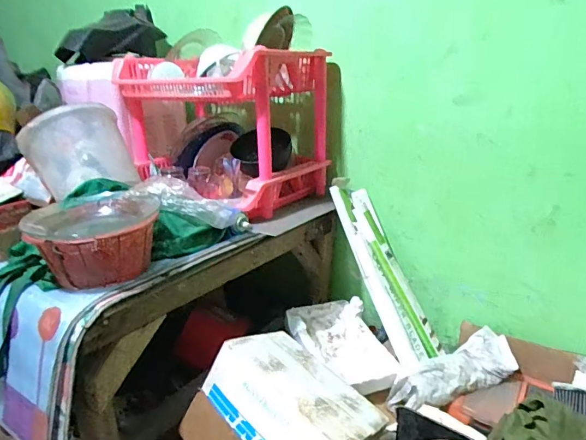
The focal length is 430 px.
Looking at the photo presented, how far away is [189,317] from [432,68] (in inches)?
32.04

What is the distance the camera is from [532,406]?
740mm

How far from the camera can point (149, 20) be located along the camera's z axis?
123.5 centimetres

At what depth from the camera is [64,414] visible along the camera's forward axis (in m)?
0.611

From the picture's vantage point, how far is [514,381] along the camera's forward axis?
94.4cm

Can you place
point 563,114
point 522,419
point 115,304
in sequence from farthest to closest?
point 563,114 → point 522,419 → point 115,304

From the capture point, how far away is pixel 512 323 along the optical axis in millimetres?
980

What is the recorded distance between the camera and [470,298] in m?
1.021

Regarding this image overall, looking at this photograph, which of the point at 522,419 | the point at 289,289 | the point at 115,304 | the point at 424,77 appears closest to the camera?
the point at 115,304

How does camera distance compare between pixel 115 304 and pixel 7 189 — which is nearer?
pixel 115 304

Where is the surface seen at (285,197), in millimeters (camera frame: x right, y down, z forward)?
(-19, -55, 1057)

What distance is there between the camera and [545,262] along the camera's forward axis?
0.915 m

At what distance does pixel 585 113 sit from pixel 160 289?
2.735 ft

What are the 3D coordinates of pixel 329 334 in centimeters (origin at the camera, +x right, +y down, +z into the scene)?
(8.8, 27.6, 104.9)

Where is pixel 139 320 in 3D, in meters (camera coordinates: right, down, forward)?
(-0.243, 0.160, 0.690)

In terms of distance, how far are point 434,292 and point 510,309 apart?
0.556 ft

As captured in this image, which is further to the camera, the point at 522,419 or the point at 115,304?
the point at 522,419

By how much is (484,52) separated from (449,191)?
0.299m

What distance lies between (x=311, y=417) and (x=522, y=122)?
27.43 inches

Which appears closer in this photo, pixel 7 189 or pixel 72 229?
pixel 72 229

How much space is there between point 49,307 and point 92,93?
653mm

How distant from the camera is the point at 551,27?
79.9cm

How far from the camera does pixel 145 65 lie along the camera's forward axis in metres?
1.068
